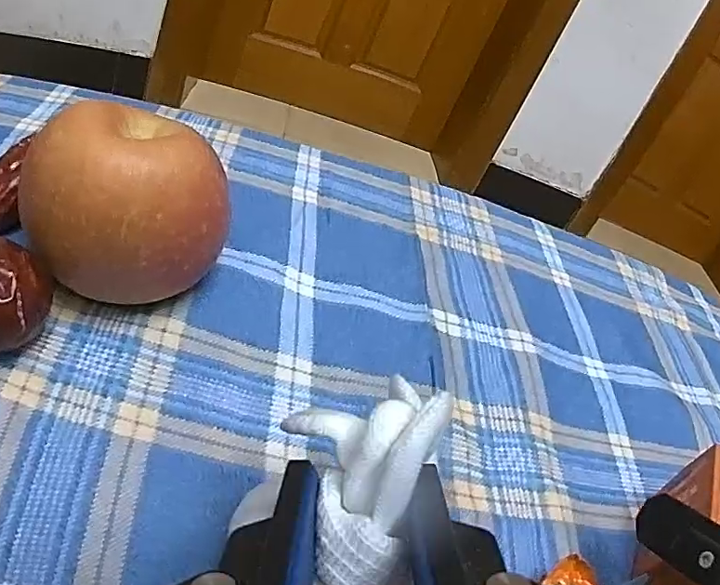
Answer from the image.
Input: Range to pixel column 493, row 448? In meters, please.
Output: 0.203 m
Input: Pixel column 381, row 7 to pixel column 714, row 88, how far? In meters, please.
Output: 1.171 m
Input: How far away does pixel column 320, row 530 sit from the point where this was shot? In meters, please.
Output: 0.104 m
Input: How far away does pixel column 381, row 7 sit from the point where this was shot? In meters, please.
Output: 1.504 m
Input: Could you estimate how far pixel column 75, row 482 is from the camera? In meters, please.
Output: 0.139 m
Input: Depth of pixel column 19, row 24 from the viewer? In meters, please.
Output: 1.227 m
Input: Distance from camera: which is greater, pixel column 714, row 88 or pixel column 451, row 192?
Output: pixel column 714, row 88
